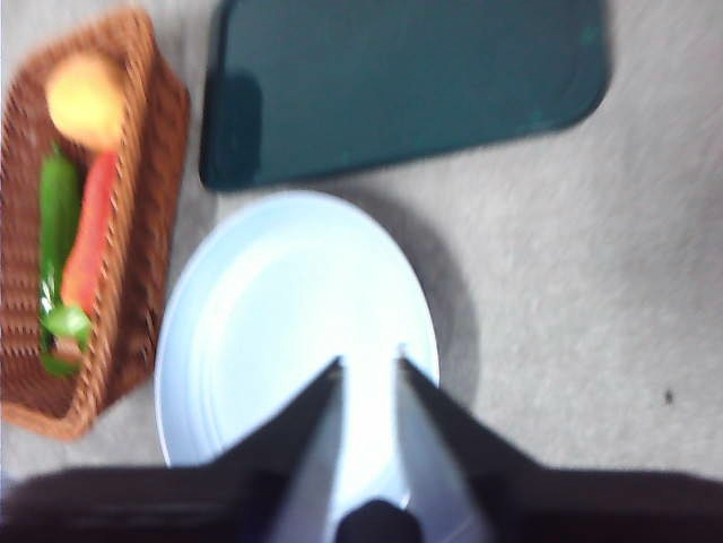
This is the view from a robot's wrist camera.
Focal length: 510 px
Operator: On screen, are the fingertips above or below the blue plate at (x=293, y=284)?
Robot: Below.
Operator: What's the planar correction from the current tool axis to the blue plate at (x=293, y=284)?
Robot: Left: 48 mm, down: 50 mm.
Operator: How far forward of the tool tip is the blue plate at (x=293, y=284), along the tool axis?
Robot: ~186 mm.
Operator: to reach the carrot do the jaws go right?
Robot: No.
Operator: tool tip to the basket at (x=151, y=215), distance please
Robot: ~266 mm.
